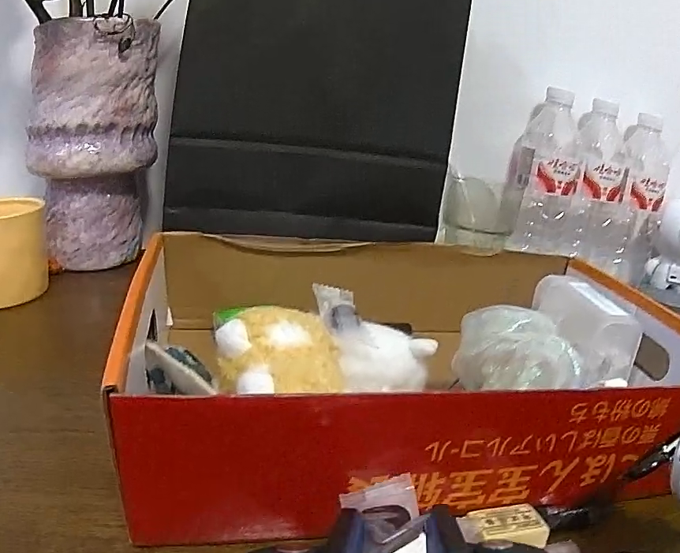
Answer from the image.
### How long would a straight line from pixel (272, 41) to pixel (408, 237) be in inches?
8.7 inches.

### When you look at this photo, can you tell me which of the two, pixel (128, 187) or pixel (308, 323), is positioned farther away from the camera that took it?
Pixel (128, 187).

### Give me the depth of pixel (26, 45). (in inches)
22.1 inches.

